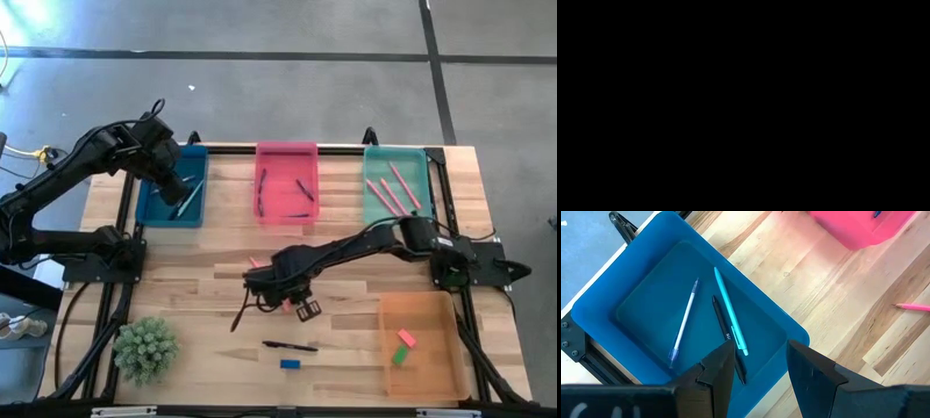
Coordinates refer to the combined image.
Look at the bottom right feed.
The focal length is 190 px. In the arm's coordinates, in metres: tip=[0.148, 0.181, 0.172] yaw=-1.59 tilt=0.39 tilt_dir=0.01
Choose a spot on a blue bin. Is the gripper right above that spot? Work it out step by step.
Blue bin: at (613, 297)
Where the gripper would land: (754, 333)
Gap right in the image ≈ -0.212 m
Gap up in the image ≈ 0.055 m
Image right, in the arm's axes = (cos(yaw), sin(yaw)) = (cos(-1.59), sin(-1.59)) = (-0.019, -1.000)
Image up, in the arm's axes = (-sin(yaw), cos(yaw)) = (1.000, -0.019)
Move = gap right × image right + gap up × image up = -0.212 × (-0.019, -1.000) + 0.055 × (1.000, -0.019) = (0.059, 0.211) m
Goal = tip + move = (0.148, 0.181) + (0.059, 0.211) = (0.207, 0.392) m
Distance to move = √(0.059² + 0.211²) = 0.219 m
Lined up (within 0.02 m)? 0.219 ≥ 0.02, so no
